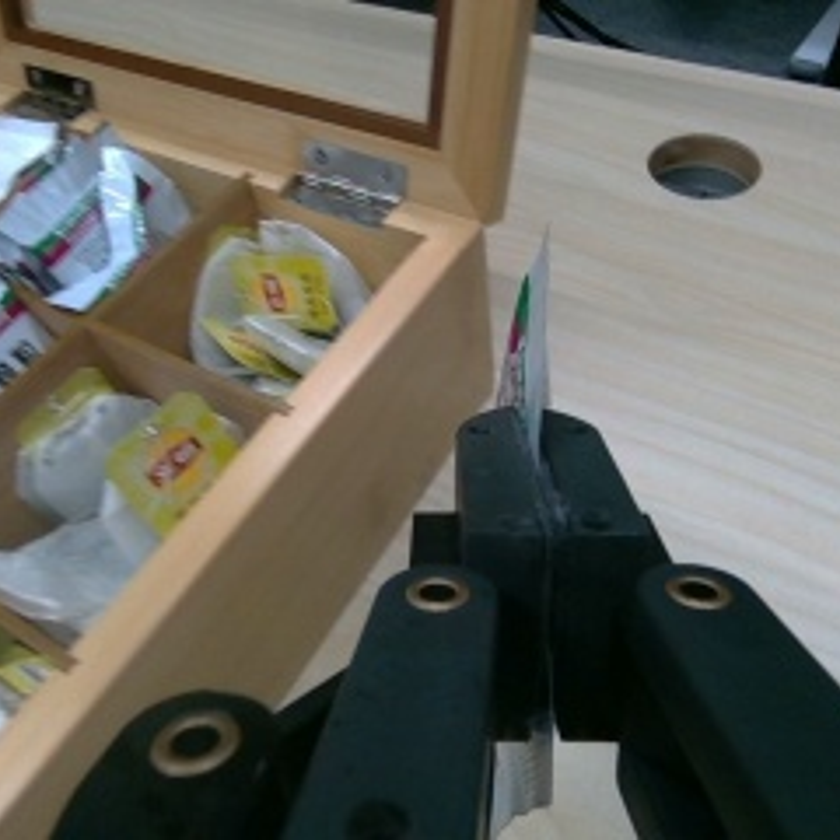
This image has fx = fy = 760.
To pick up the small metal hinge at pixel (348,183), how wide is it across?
Approximately 0.020 m.

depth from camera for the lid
Approximately 0.222 m.

